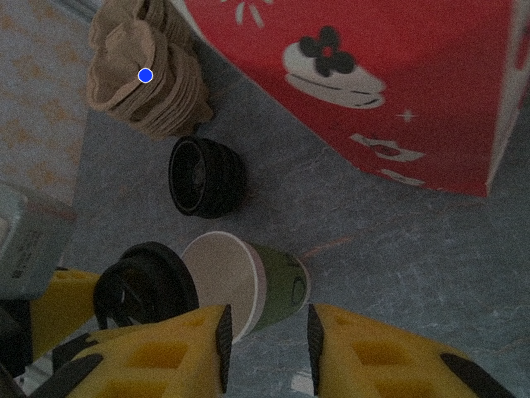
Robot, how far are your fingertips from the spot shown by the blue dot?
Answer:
32.0 centimeters.
